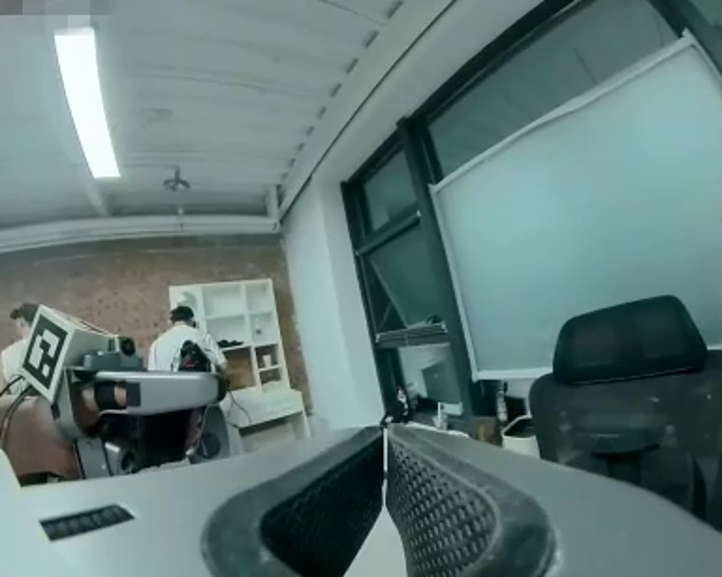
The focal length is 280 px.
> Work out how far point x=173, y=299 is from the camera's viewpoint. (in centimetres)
248 centimetres
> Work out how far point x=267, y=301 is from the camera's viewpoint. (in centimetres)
295 centimetres
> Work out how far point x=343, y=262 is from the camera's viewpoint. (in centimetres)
250 centimetres
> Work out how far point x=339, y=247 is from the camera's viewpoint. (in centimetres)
252 centimetres
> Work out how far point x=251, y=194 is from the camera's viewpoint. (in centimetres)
308 centimetres
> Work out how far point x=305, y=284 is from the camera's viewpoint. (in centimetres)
292 centimetres
